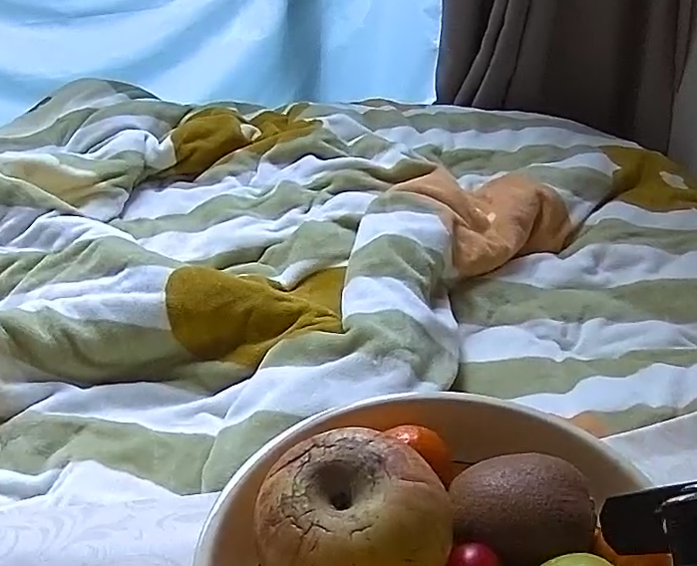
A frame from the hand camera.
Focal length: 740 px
[request] depth from camera for the cream bowl at pixel (217, 544)
[a] 25.4 cm [b] 6.1 cm [c] 12.4 cm
[reply] [a] 25.4 cm
[request] Estimate how far from the lens the rumpled striped blanket at pixel (73, 275) is.
[a] 50.2 cm [b] 73.1 cm [c] 34.6 cm
[reply] [b] 73.1 cm
[request] Please report the distance between the lens and the wrinkled apple at pixel (352, 519).
[a] 23.1 cm [b] 5.8 cm [c] 46.0 cm [d] 11.6 cm
[reply] [a] 23.1 cm
[request] How far does the cream bowl at pixel (217, 544) sit from the rumpled striped blanket at pixel (73, 275)?
[a] 54.1 cm [b] 7.1 cm [c] 27.4 cm [d] 13.9 cm
[reply] [a] 54.1 cm
[request] Is the spot at (301, 294) out past 100 cm from the camera?
[a] Yes [b] No
[reply] [b] No
[request] Depth-wise, which is further back, the spot at (344, 545) or the kiwi at pixel (522, 496)?
[a] the kiwi at pixel (522, 496) [b] the spot at (344, 545)
[reply] [a] the kiwi at pixel (522, 496)
[request] Checking: how far is the spot at (444, 185) from my camera right now?
[a] 185.2 cm [b] 90.4 cm [c] 44.2 cm
[reply] [b] 90.4 cm
